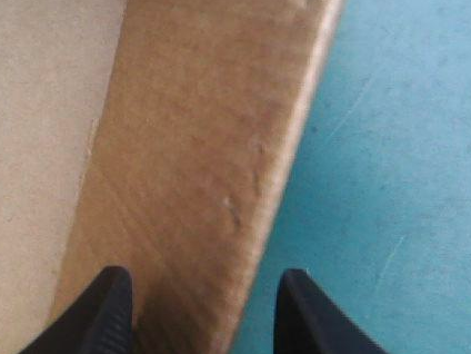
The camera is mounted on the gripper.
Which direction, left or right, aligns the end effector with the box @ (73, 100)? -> left
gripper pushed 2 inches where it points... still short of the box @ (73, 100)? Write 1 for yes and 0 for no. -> 1
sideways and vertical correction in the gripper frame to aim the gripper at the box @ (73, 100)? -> 1.9 inches left and 0.9 inches up
